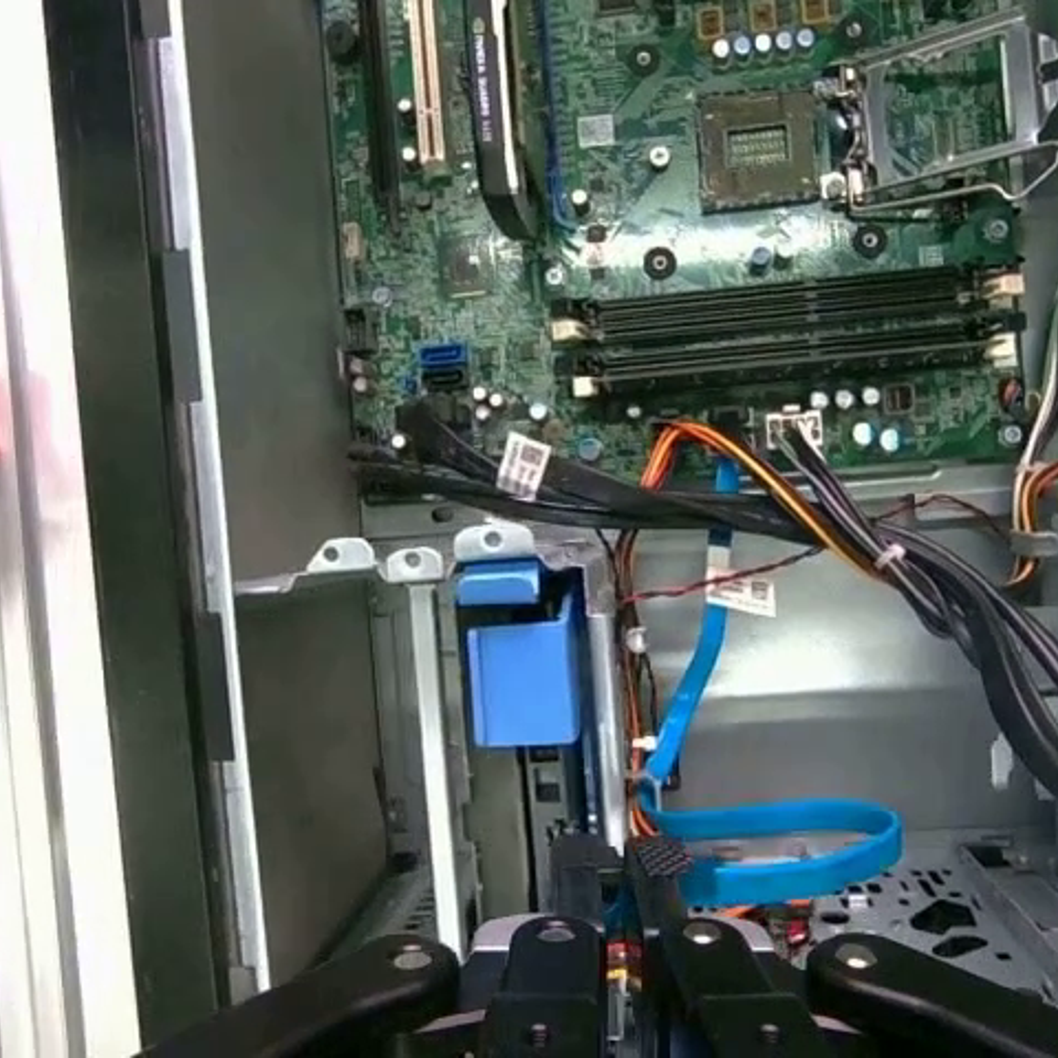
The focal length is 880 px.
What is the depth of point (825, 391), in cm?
31.0
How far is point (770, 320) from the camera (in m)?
0.31
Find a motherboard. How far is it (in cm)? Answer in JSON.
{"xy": [602, 232], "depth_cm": 32.3}
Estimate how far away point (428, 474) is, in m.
0.28
